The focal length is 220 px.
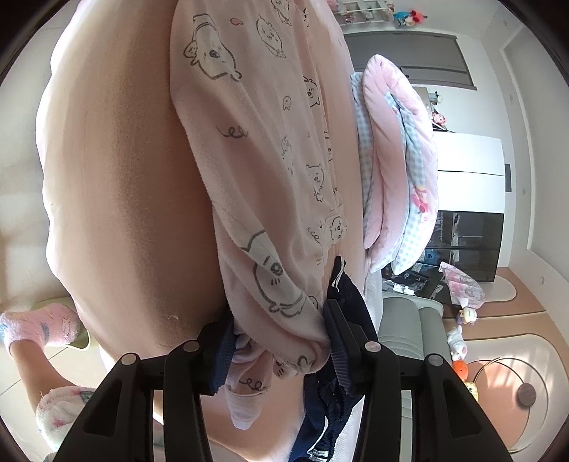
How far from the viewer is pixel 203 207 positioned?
0.322 ft

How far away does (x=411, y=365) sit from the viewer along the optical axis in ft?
0.218

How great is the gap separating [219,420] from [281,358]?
7.6cm

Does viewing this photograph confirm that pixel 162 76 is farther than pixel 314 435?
No

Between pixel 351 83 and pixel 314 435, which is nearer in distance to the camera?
pixel 314 435

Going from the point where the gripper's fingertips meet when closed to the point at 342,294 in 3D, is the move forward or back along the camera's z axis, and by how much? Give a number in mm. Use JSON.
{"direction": "forward", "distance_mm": 228}

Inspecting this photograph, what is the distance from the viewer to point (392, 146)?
0.690 meters

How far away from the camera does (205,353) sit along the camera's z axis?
75mm

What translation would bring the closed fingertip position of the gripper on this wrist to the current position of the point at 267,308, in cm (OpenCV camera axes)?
(-0.8, -1.1, -4.1)

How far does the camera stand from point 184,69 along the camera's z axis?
0.201 feet

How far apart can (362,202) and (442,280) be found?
4.845 feet

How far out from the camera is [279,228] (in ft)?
0.315

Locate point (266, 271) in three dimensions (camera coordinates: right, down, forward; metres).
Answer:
(-0.007, 0.010, 0.087)

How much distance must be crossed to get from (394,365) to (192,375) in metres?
0.071

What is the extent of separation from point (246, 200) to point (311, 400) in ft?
0.814

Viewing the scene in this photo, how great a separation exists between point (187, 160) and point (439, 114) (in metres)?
2.286

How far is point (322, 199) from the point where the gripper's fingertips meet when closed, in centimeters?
12.7

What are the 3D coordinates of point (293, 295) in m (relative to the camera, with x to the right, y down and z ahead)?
(0.004, 0.021, 0.093)

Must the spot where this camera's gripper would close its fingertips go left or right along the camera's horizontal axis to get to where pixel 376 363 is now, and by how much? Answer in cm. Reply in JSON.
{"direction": "right", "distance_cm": 3.1}

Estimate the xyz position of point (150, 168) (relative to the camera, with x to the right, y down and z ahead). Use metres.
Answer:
(-0.053, -0.032, 0.073)

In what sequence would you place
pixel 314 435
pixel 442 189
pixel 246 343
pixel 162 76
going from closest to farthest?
1. pixel 162 76
2. pixel 246 343
3. pixel 314 435
4. pixel 442 189

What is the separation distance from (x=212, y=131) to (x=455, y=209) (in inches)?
86.72

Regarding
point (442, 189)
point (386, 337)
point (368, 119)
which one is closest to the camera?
point (368, 119)

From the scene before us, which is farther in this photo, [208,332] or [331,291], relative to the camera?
[331,291]

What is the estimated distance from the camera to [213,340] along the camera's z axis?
0.084 meters

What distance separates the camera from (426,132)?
0.650m

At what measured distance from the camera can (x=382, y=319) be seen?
1220mm
